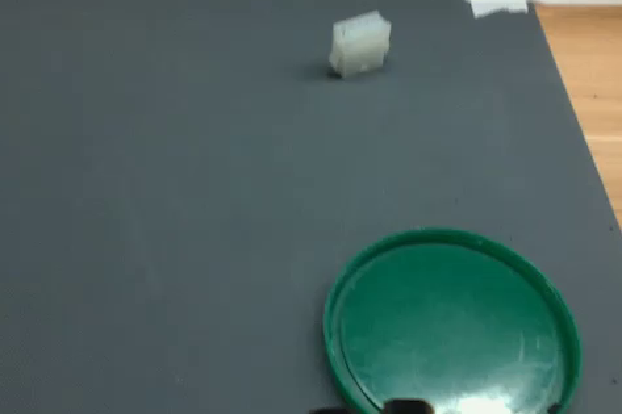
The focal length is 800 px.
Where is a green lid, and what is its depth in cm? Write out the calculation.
Position in the image: (450, 341)
Opposite edges: (331, 289), (572, 396)
Apparent size = sqrt((572 - 331)^2 + (396 - 289)^2) = 264 px
Physical size: about 8.7 cm
Depth = focal length * physical size / apparent size = 800 * 8.7 / 264 = 26.4 cm
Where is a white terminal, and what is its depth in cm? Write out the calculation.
Position in the image: (359, 45)
Opposite edges: (330, 53), (389, 36)
Apparent size = sqrt((389 - 330)^2 + (53 - 36)^2) = 61 px
Physical size: about 2.9 cm
Depth = focal length * physical size / apparent size = 800 * 2.9 / 61 = 38.0 cm
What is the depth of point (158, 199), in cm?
31.5
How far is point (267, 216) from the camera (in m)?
0.31
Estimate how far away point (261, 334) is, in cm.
27.4
